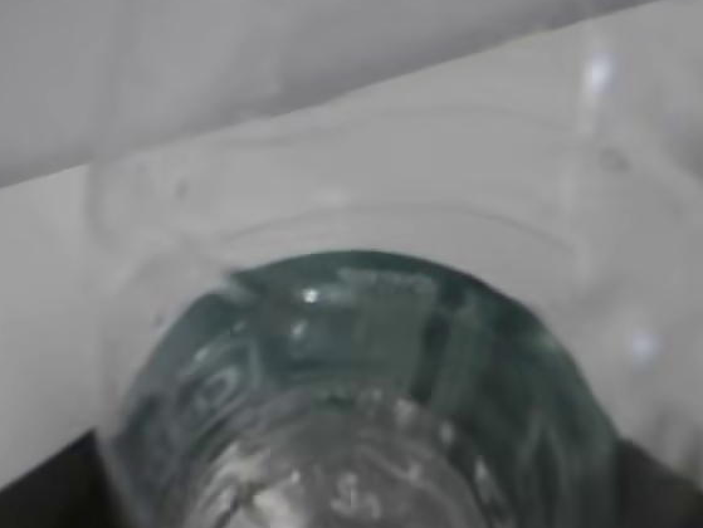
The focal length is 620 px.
Out of point <520, 162> and point <645, 374>, the one further from the camera is point <520, 162>.
The distance between the lens and point <678, 101> is 14.7 inches.
The distance from the camera to point <649, 426> is 7.4 inches.
